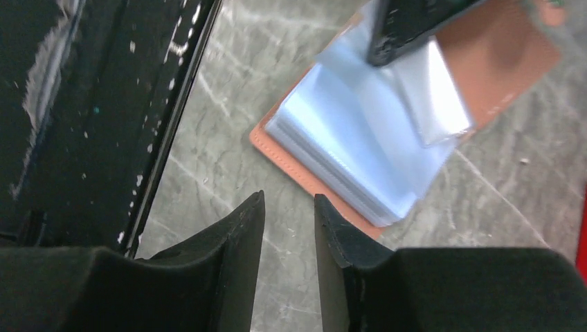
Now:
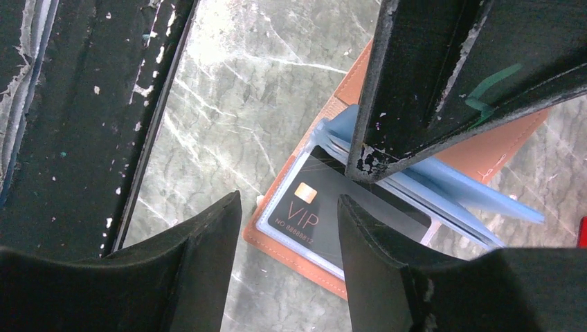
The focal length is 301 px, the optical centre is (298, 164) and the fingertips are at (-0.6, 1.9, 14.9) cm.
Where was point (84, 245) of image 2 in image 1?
[113, 203]
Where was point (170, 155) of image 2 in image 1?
[203, 114]
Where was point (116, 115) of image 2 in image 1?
[151, 72]
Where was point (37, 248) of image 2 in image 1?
[66, 206]
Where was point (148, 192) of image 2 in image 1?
[179, 150]
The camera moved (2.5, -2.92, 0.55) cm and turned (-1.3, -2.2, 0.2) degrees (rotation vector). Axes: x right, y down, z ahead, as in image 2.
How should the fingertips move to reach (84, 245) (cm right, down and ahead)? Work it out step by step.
In image 1: (113, 203)
Lens distortion: small
Corrected for the turn = (113, 203) rotated by (1.3, 2.2, -0.2) degrees = (129, 196)
Shift in y = 196 - 245 = -49 px
Pixels from centre = 196 - 164 = 32 px
Depth = (focal length * move down - pixels from centre * move ahead) / shift = (301 * (-2.92) - 32 * 0.55) / (-49) = (-878.92 - 17.6) / (-49) = -896.52 / (-49) = 18.3 cm
Right of the camera ≈ -13.2 cm
Down from the camera ≈ 5.0 cm
From the fingertips = (right, down, depth) - fingertips = (-13.2, 5.0, 18.3) - (-0.6, 1.9, 14.9) = (-12.6, 3.1, 3.4) cm
Between the fingers? no
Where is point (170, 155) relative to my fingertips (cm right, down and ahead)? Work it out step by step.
In image 1: (203, 114)
Lens distortion: small
Corrected for the turn = (203, 114) rotated by (1.3, 2.2, -0.2) degrees = (215, 108)
Shift in y = 108 - 155 = -47 px
Pixels from centre = 108 - 164 = -56 px
Depth = (focal length * move down - pixels from centre * move ahead) / shift = (301 * (-2.92) - (-56) * 0.55) / (-47) = (-878.92 - (-30.8)) / (-47) = -848.12 / (-47) = 18.0 cm
Right of the camera = (x - centre x) * depth / focal length = (170 - 298) * 18.0 / 301 = -7.7 cm
Down from the camera = (y - centre y) * depth / focal length = (155 - 164) * 18.0 / 301 = -0.5 cm
From the fingertips = (right, down, depth) - fingertips = (-7.7, -0.5, 18.0) - (-0.6, 1.9, 14.9) = (-7.1, -2.4, 3.1) cm
Between the fingers? no
